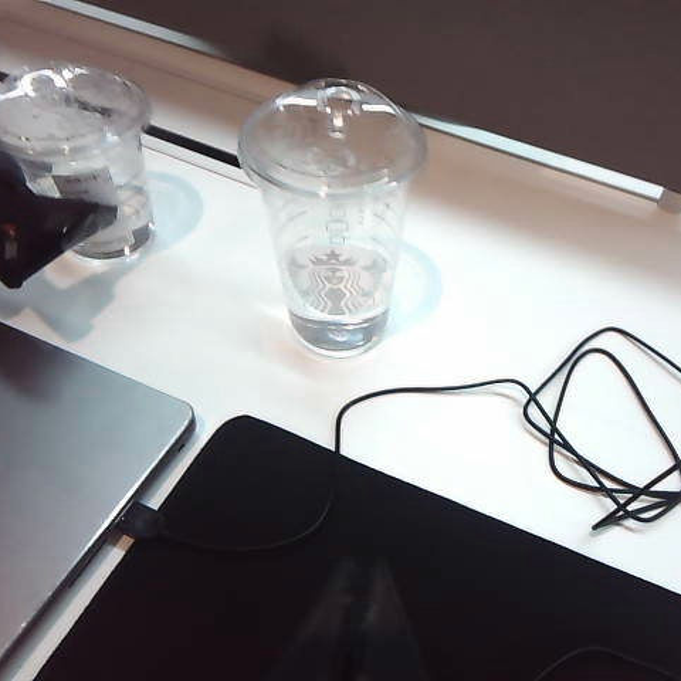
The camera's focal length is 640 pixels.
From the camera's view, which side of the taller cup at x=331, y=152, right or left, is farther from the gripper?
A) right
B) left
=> B
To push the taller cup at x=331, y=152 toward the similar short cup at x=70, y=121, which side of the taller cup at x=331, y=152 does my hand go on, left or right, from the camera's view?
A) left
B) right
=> B
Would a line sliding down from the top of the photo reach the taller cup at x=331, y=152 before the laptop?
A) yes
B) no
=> A
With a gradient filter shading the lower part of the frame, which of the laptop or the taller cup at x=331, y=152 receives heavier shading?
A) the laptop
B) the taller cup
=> A
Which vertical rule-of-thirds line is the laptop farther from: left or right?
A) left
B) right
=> B
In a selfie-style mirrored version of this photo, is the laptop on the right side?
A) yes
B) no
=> A
